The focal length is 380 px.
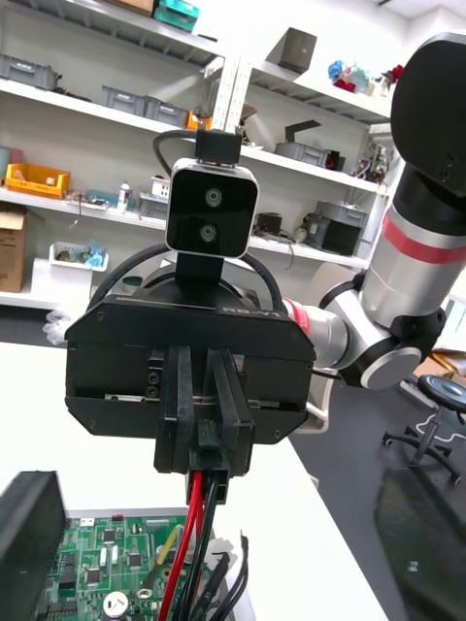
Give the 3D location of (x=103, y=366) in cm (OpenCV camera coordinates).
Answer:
(-5.9, 2.7, 17.6)

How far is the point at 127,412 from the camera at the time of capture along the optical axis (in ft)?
0.594

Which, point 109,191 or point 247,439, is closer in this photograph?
point 247,439

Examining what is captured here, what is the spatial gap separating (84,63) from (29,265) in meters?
1.318

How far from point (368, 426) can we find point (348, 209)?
1.574 m

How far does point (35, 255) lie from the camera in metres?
2.526

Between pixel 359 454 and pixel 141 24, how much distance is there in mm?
2619

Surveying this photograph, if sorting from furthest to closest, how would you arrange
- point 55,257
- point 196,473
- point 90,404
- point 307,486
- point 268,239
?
1. point 268,239
2. point 55,257
3. point 307,486
4. point 90,404
5. point 196,473

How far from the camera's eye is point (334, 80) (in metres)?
2.626

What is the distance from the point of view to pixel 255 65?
2.294 meters

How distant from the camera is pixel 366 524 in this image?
5.410 ft

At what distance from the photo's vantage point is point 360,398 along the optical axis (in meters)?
2.761

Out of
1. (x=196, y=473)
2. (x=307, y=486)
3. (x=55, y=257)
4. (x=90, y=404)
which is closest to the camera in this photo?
(x=196, y=473)

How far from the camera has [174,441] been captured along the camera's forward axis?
123mm

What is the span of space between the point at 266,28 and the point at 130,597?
3.009 m

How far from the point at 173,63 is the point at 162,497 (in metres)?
2.628

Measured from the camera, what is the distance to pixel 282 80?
94.32 inches

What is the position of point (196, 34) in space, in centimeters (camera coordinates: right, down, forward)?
(-18.1, -151.3, 207.0)

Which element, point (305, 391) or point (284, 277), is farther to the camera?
point (284, 277)

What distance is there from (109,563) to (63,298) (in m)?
2.356

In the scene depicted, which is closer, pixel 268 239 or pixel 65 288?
pixel 65 288

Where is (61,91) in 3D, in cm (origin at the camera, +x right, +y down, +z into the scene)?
(-93.7, -121.7, 210.4)

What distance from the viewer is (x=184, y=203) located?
0.594 ft
